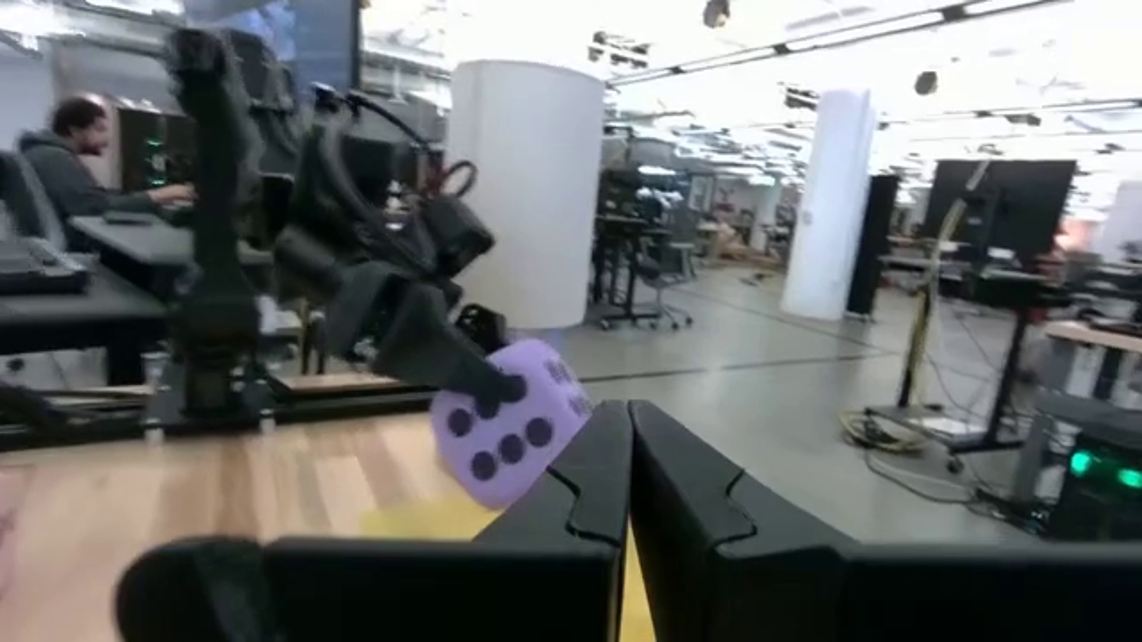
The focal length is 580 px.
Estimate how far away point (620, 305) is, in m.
5.396
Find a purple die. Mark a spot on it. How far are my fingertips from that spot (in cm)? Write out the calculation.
Where the fingertips would meet: at (630, 421), depth: about 10.9 cm
Purple die: at (502, 448), depth: about 33.7 cm
Ahead = object depth - fingertip depth = 33.7 - 10.9 = 22.8 cm
Right of the fingertips: about -5.2 cm
Down from the fingertips: about 5.4 cm
Straight-line distance = sqrt(ahead^2 + right^2 + down^2) = sqrt(22.8^2 + (-5.2)^2 + 5.4^2) = 24.0 cm
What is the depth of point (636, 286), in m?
5.678
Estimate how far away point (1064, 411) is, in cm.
233.7
